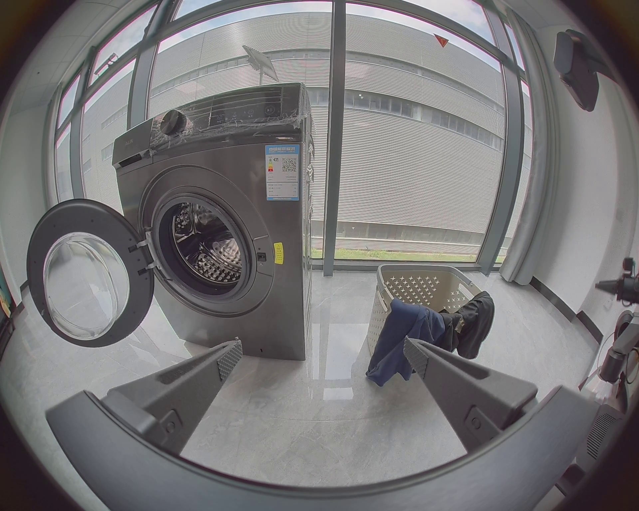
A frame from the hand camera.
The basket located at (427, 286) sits 0.661 m from the camera.
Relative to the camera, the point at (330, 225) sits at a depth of 1.015 m.
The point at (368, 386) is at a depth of 0.521 m.
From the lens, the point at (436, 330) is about 0.391 m away.
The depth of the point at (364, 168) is 1.010 m.
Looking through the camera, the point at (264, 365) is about 0.588 m away.
